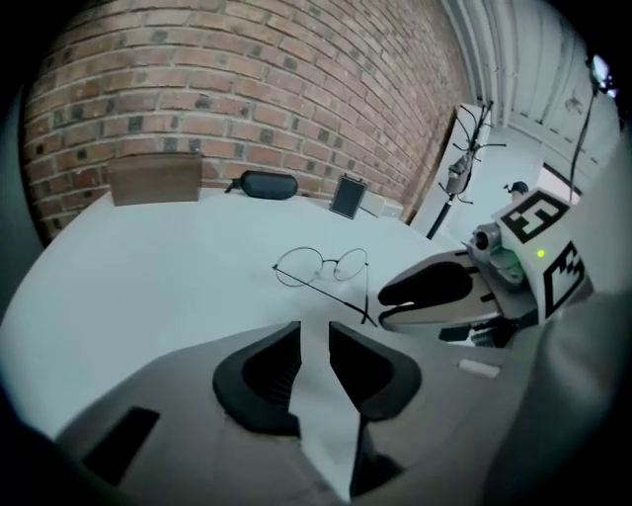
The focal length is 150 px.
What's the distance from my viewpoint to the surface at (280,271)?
Around 19.1 cm.
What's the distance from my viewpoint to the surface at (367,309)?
Around 18.2 cm.
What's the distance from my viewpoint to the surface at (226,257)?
Around 17.7 cm.
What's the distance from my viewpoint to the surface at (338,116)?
Around 42.1 cm.
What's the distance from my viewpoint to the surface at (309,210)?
Around 42.3 cm.
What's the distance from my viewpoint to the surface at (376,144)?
Around 58.9 cm.
